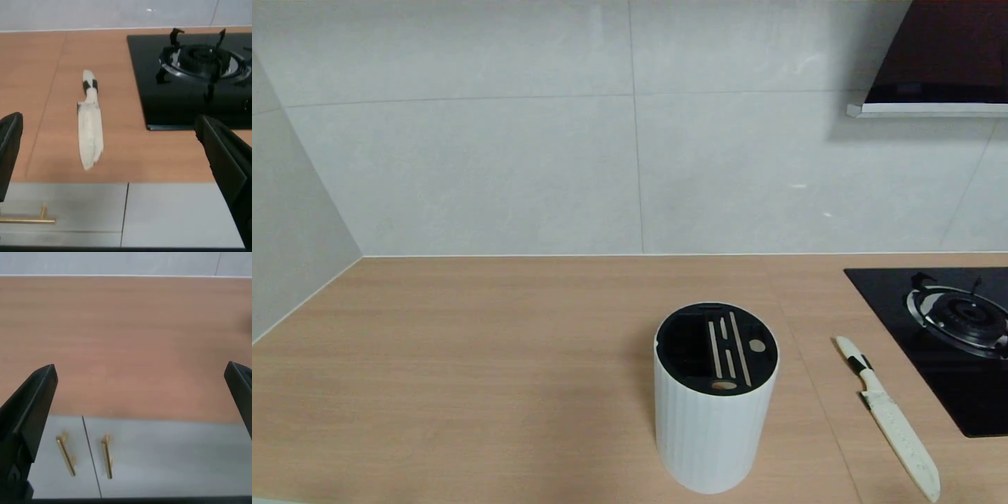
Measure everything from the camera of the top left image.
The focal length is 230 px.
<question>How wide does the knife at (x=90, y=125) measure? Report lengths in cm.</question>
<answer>4.3 cm</answer>
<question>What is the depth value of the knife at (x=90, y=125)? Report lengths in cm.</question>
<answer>40.5 cm</answer>
